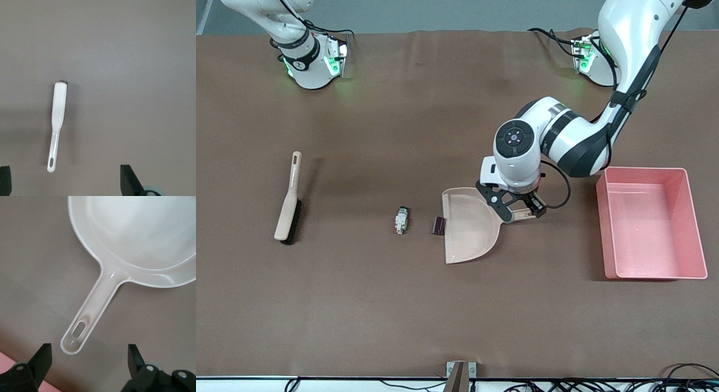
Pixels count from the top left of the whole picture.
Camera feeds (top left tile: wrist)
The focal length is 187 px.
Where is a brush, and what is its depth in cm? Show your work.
Position in the image: (57, 114)
Edges: (51, 172), (61, 82)
Size in the image = sqrt((61 - 51)**2 + (172 - 82)**2) = 91 px
Real size ~ 28.3 cm
Depth = focal length * real size / size in the image = 187 * 28.3 / 91 = 58.2 cm
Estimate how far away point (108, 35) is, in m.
0.603
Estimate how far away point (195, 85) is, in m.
0.618
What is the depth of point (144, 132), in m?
0.635
